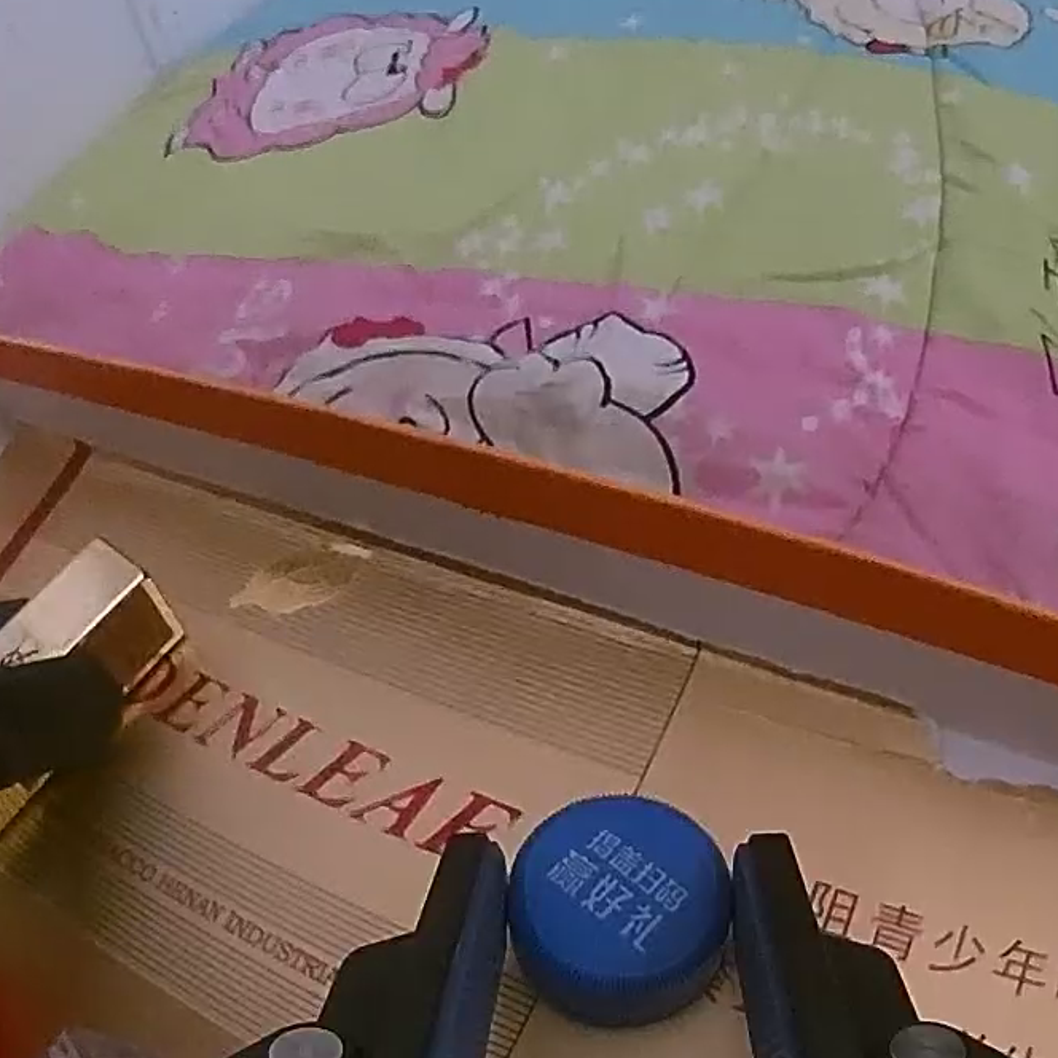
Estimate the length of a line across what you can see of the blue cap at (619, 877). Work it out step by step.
True size: about 3.0 cm
Edges: (619, 795), (619, 1025)
Size in pixels = 1025 - 795 = 230 px
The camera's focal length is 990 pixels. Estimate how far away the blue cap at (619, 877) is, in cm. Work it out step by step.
Depth = focal length * true size / size in pixels = 990 * 3.0 / 230 = 12.9 cm
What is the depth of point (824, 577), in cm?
13.1
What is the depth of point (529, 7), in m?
0.306
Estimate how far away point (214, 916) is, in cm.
13.7
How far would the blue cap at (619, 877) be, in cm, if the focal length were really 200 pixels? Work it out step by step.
Depth = focal length * true size / size in pixels = 200 * 3.0 / 230 = 2.6 cm
